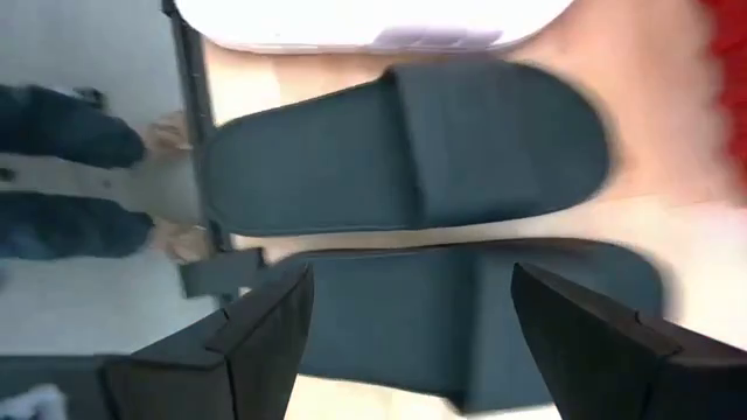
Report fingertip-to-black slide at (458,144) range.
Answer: The distance separating the black slide at (458,144) from the fingertips is 11.6 centimeters.
